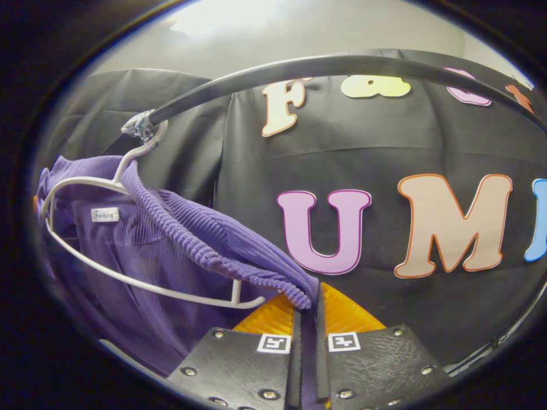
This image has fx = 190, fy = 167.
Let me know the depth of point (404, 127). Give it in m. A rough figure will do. 0.36 m.
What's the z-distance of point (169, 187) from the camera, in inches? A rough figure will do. 24 in.
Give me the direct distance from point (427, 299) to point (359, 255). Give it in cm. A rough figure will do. 26 cm.
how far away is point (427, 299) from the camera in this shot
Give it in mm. 289 mm.
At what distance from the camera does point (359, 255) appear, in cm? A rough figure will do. 43 cm.
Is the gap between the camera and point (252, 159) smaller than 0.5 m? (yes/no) No.
